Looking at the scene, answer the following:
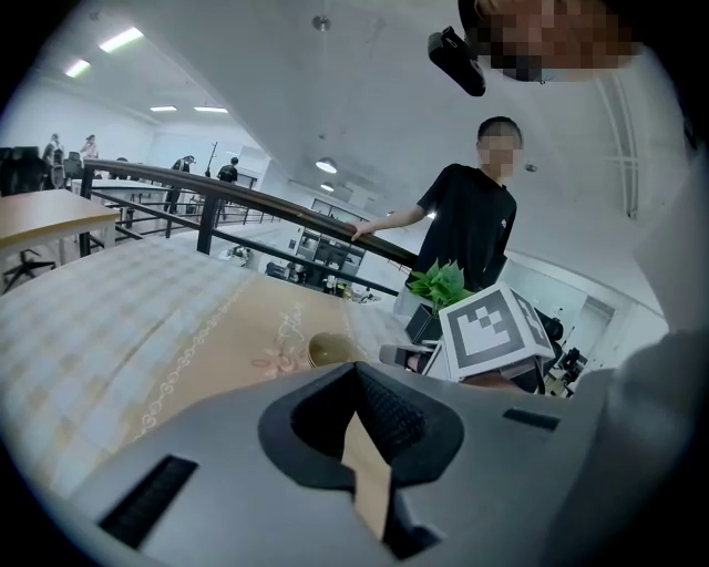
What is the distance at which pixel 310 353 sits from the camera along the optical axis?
278 mm

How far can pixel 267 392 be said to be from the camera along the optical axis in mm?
64

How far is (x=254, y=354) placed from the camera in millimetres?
255

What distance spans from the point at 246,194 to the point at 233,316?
561 millimetres

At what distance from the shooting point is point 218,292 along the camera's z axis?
351 mm

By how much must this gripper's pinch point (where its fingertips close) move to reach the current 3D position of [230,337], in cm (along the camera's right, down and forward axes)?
(-23.3, 5.2, 15.3)

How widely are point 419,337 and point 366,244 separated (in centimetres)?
45.7

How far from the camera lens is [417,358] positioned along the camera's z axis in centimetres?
16.7

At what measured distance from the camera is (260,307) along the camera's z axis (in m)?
0.38

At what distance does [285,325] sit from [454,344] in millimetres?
346

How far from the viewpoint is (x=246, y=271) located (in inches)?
19.94

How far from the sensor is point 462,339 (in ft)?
0.39

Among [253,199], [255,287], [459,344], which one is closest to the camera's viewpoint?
[459,344]

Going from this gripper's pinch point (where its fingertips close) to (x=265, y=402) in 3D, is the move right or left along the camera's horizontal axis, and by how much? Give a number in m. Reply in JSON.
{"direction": "left", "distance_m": 0.044}

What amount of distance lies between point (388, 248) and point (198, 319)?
2.422 feet

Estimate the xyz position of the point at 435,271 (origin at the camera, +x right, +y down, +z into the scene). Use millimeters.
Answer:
(235, -24, 446)

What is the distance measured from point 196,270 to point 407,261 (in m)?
0.84

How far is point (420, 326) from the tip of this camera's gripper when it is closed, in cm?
46.5

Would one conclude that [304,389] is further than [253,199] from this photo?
No

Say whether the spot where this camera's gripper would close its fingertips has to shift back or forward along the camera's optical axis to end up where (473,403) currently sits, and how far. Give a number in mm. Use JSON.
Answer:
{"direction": "back", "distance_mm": 60}

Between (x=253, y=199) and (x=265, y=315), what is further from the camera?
(x=253, y=199)

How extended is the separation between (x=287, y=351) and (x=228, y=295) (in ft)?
0.72

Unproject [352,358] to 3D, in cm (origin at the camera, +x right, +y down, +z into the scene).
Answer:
(0.0, 15.4, 31.2)

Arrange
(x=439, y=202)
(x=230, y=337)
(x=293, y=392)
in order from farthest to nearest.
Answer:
1. (x=439, y=202)
2. (x=230, y=337)
3. (x=293, y=392)

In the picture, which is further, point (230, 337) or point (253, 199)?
point (253, 199)

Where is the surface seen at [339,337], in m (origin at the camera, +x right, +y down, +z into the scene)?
(-0.027, 0.116, 0.330)

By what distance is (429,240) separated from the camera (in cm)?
73.5
